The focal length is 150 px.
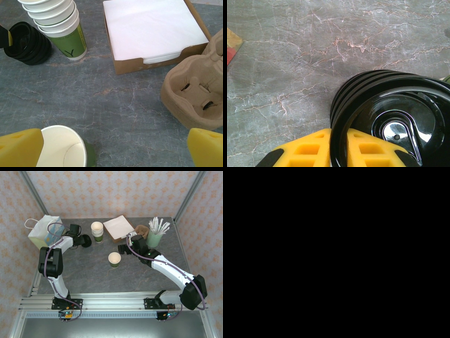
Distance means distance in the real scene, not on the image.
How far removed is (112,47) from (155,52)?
92mm

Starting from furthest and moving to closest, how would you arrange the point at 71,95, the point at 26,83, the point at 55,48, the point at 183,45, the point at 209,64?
1. the point at 55,48
2. the point at 26,83
3. the point at 71,95
4. the point at 183,45
5. the point at 209,64

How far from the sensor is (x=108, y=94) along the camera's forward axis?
326 mm

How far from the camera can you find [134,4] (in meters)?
0.38

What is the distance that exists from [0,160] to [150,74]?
1.012 feet

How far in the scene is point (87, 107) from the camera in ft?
1.05

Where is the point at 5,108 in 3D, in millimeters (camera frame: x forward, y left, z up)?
(348, 251, -59)

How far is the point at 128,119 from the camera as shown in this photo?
296 mm

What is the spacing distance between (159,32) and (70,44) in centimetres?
20.2

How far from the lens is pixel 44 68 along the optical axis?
0.39 m

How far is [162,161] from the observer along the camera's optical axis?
0.25 meters

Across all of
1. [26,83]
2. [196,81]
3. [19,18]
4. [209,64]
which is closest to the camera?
[209,64]

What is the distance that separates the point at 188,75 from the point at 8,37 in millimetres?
383

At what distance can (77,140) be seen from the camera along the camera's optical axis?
27.3 cm

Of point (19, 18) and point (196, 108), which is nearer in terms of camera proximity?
point (196, 108)

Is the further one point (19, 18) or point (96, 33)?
point (19, 18)

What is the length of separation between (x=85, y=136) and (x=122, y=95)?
0.12 metres

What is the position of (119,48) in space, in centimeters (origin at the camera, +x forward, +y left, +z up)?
(31.5, -1.7, 7.5)

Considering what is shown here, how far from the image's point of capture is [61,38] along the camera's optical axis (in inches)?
11.73

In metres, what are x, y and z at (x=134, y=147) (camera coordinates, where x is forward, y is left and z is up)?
(0.271, -0.042, -0.119)

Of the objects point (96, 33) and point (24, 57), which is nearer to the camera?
point (24, 57)

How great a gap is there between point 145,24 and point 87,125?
265mm

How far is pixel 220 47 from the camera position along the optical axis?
0.26 meters
